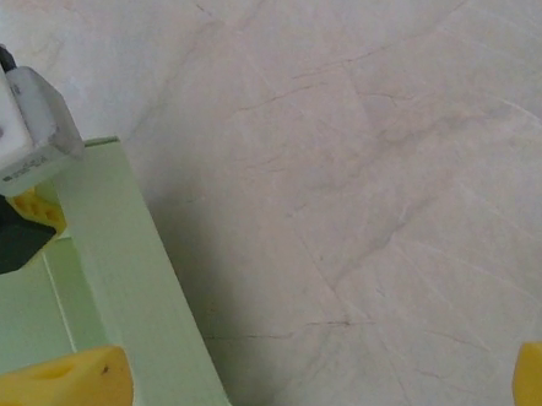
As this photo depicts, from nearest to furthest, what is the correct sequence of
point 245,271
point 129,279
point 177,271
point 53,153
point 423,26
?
point 423,26, point 53,153, point 129,279, point 245,271, point 177,271

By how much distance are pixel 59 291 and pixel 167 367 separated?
0.134 meters

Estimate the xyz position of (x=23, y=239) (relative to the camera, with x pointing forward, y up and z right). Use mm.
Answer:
(253, -18, -124)

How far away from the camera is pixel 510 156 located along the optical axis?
0.163m

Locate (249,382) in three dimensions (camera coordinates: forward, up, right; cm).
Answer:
(25.8, -9.4, -1.1)

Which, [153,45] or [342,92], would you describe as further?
[153,45]

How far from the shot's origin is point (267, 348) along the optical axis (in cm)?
24.8

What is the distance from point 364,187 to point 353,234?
22 millimetres

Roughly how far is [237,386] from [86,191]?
0.129m

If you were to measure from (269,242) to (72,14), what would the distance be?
0.291 m

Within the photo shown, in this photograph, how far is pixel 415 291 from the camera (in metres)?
0.190

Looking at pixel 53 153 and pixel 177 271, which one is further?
pixel 177 271

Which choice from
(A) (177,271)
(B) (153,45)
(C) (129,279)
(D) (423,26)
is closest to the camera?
(D) (423,26)

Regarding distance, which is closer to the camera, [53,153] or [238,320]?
[53,153]

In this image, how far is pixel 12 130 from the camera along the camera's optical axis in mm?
196

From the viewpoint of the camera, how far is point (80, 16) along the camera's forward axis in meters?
0.401

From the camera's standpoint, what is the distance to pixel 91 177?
0.243 m

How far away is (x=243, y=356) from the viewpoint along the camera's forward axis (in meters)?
0.261

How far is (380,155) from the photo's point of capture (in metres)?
0.201

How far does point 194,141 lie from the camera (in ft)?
0.957

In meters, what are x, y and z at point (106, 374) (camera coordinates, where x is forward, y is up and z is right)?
(0.089, -0.031, -0.029)

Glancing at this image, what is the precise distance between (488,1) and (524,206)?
7.6cm

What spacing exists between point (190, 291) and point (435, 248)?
16.1cm
